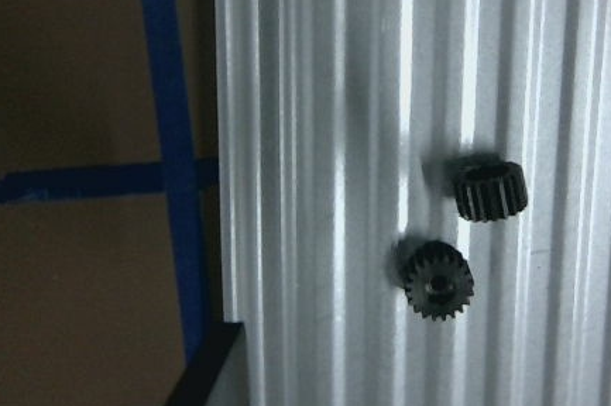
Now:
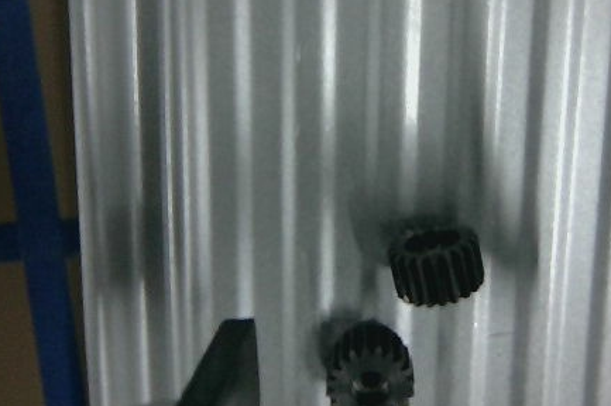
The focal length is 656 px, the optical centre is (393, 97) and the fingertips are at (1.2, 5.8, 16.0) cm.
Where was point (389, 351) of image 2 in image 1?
[455, 259]
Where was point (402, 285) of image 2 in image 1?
[463, 206]
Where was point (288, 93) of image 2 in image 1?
[375, 58]
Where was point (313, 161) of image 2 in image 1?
[393, 111]
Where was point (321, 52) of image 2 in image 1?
[400, 25]
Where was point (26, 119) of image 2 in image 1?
[170, 81]
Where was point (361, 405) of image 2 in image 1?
[432, 302]
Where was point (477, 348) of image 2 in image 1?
[522, 263]
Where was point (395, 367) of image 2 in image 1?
[459, 271]
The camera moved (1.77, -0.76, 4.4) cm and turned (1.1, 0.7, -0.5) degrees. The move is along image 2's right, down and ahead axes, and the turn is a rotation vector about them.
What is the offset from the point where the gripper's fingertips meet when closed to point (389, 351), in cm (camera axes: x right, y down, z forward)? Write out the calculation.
Match in image 1: (455, 259)
Lens distortion: small
Without the rotation = (455, 259) rotated by (-1.1, -0.7, 0.5) degrees = (446, 273)
Disparity in y = 273 − 351 = -78 px
Pixels from centre = 273 − 97 = 176 px
Depth = (focal length × move down − pixels from centre × move ahead) / disparity = (656 × (-0.76) − 176 × 4.4) / (-78) = (-498.56 − 774.4) / (-78) = -1272.96 / (-78) = 16.3 cm
Right of the camera = (x − centre x) × depth / focal length = (389 − 393) × 16.3 / 656 = -0.1 cm
Down from the camera = (y − centre y) × depth / focal length = (351 − 97) × 16.3 / 656 = 6.3 cm
From the fingertips = (right, down, depth) − fingertips = (-0.1, 6.3, 16.3) − (1.2, 5.8, 16.0) = (-1.3, 0.5, 0.3) cm
Between the fingers? yes
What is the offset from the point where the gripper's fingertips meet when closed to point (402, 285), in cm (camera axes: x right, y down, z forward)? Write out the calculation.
Match in image 1: (463, 206)
Lens distortion: small
Without the rotation = (463, 206) rotated by (-1.1, -0.7, 0.5) degrees = (454, 219)
Disparity in y = 219 − 285 = -66 px
Pixels from centre = 219 − 97 = 122 px
Depth = (focal length × move down − pixels from centre × move ahead) / disparity = (656 × (-0.76) − 122 × 4.4) / (-66) = (-498.56 − 536.8) / (-66) = -1035.36 / (-66) = 15.7 cm
Right of the camera = (x − centre x) × depth / focal length = (402 − 393) × 15.7 / 656 = 0.2 cm
Down from the camera = (y − centre y) × depth / focal length = (285 − 97) × 15.7 / 656 = 4.5 cm
From the fingertips = (right, down, depth) − fingertips = (0.2, 4.5, 15.7) − (1.2, 5.8, 16.0) = (-1.0, -1.3, -0.3) cm
Between the fingers? maybe
